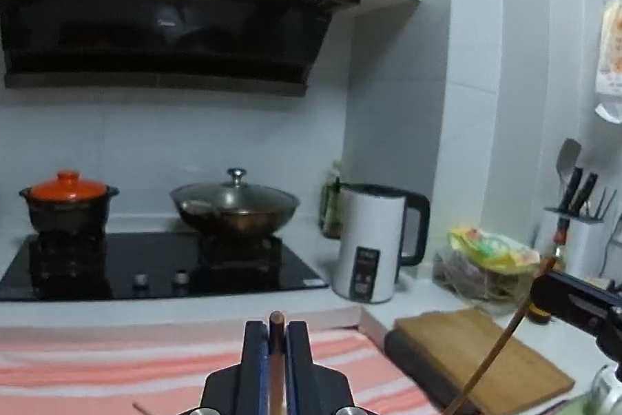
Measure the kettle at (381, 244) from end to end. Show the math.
True span ≈ 25.0 cm
Opposite edges: (375, 302), (387, 187)
Span in pixels = √((387 − 375)² + (302 − 187)²) = 116 px
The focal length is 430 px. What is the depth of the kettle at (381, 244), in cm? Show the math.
Distance from the camera = focal length × true span / span in pixels = 430 × 25.0 / 116 = 92.7 cm
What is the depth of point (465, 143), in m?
0.985
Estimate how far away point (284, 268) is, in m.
1.056
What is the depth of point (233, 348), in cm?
77.4
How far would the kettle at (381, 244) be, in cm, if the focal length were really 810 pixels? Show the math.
Distance from the camera = focal length × true span / span in pixels = 810 × 25.0 / 116 = 174.6 cm
